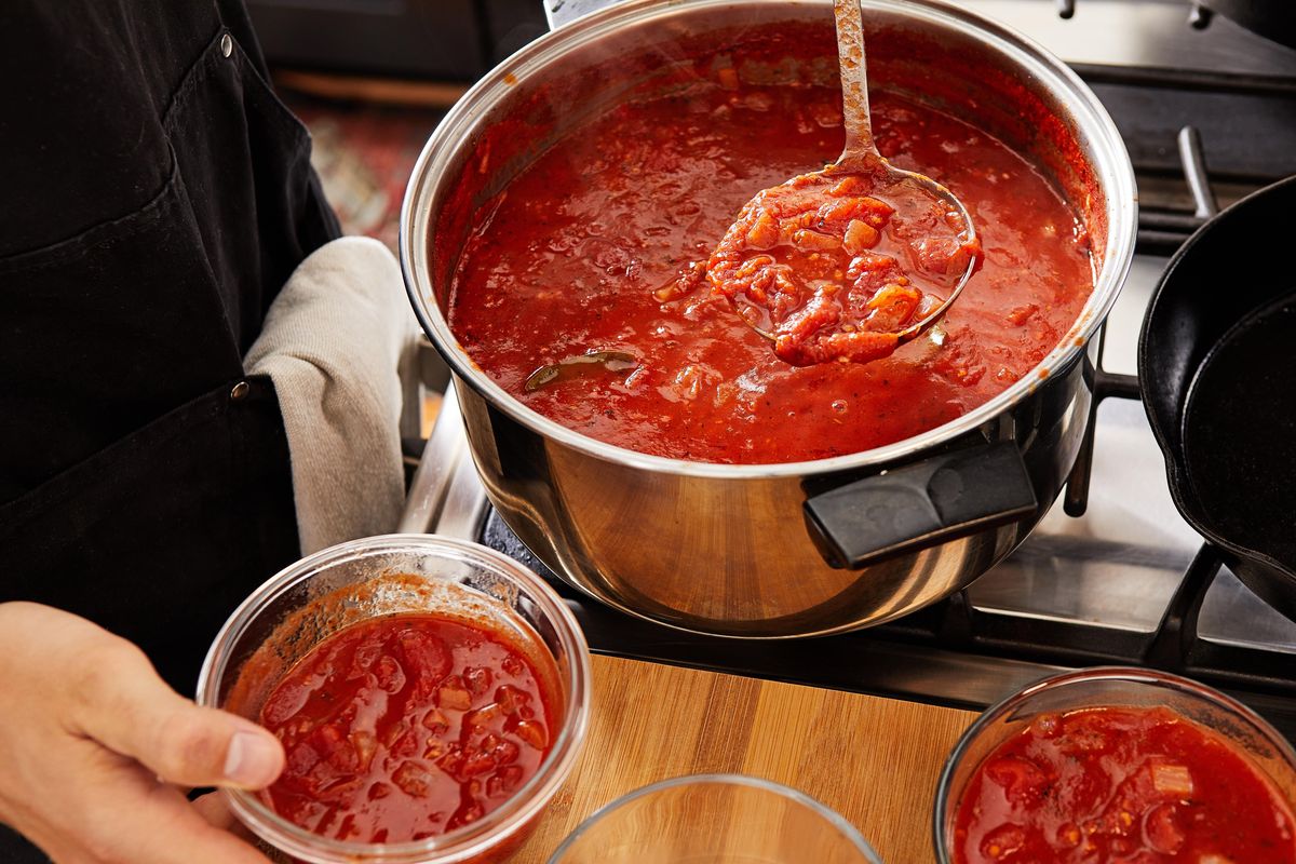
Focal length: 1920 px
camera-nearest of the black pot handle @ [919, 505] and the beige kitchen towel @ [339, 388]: the black pot handle
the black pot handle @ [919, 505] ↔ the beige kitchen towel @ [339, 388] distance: 32.4 centimetres
